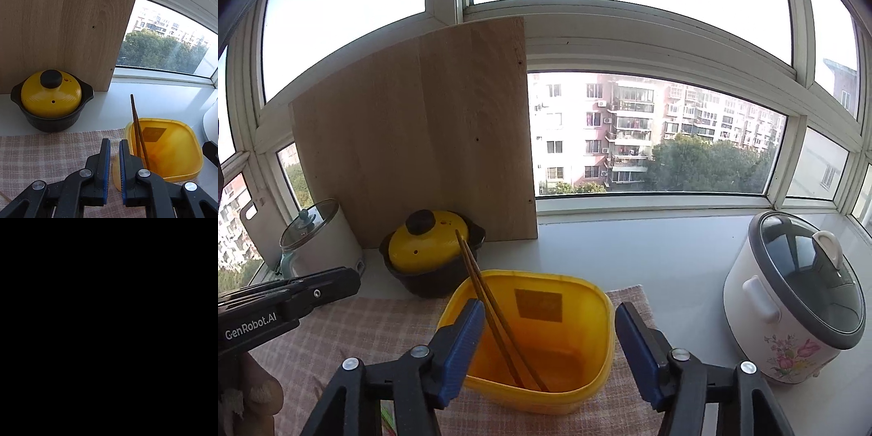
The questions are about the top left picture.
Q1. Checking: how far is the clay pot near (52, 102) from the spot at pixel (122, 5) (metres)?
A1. 0.282 m

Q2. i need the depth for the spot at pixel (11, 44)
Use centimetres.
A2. 29.2 cm

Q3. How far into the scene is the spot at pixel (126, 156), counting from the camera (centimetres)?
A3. 9.8 cm

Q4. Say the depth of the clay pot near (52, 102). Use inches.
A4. 11.5 in

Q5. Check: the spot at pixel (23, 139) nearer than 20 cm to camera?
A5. no

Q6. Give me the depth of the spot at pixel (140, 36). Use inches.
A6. 19.7 in

